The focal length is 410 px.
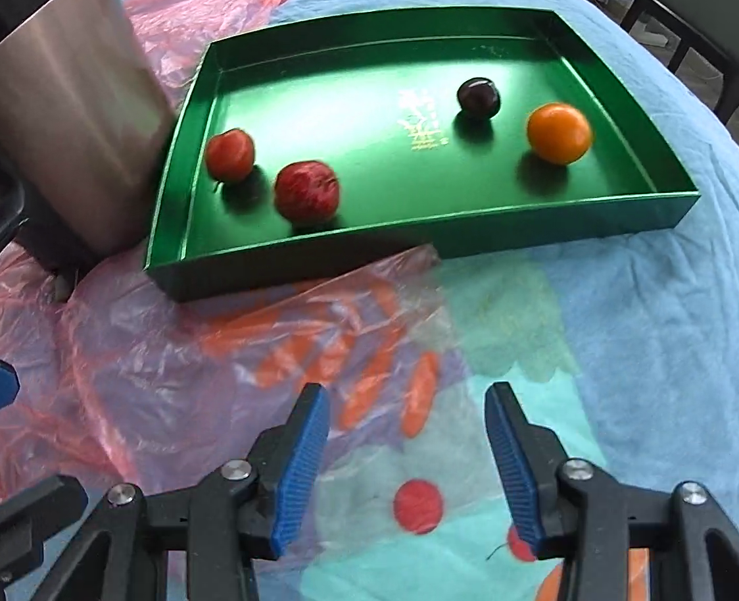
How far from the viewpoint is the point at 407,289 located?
175 mm

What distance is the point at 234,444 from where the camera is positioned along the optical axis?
153 millimetres

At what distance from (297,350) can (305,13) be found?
33.4 cm

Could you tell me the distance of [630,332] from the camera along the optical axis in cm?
16.9

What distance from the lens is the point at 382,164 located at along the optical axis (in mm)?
226

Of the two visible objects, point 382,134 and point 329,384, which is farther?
point 382,134

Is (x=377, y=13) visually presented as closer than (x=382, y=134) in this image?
No

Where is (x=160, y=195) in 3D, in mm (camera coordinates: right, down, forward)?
(-112, -54, 189)

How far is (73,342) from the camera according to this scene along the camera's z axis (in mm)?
173

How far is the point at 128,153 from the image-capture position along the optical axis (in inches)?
7.39

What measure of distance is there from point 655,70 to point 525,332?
315 millimetres

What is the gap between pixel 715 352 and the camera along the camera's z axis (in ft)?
0.496

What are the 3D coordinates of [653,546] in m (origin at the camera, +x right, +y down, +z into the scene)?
(0.058, 0.053, 0.058)

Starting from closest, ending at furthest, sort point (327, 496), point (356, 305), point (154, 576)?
1. point (154, 576)
2. point (327, 496)
3. point (356, 305)

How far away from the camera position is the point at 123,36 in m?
0.151

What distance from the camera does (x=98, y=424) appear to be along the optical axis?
0.508ft

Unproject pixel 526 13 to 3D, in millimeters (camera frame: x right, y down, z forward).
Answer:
(129, -247, 263)

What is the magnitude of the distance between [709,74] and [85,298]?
2.164 m

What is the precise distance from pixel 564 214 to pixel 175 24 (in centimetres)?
42.7

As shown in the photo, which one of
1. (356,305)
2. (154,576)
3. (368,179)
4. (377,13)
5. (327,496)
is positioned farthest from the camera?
(377,13)

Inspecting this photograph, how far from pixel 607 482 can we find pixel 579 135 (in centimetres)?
19.4

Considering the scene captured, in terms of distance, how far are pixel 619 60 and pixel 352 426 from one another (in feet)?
1.194

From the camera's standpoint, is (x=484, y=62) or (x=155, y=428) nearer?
(x=155, y=428)
